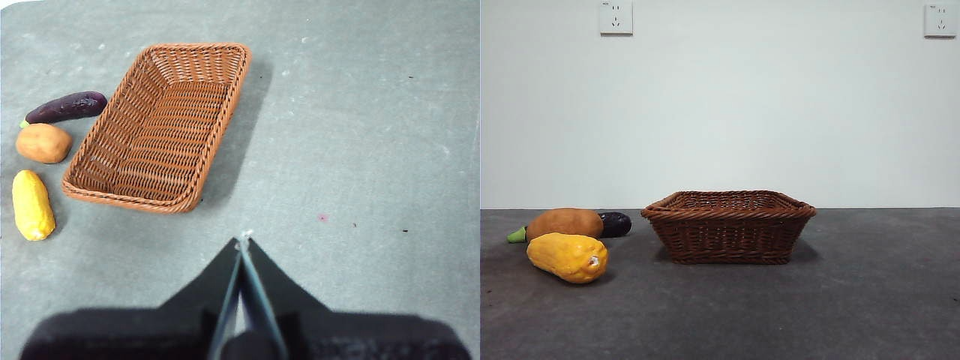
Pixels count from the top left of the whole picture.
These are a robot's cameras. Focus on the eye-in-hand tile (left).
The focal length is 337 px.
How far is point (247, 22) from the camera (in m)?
0.64
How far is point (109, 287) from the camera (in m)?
0.40
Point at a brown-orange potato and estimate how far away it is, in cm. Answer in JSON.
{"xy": [44, 143], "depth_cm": 50.6}
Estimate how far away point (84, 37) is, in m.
0.72
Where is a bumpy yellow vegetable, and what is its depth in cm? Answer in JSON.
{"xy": [32, 205], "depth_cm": 45.7}
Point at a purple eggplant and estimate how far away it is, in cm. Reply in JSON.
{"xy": [66, 107], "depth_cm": 56.7}
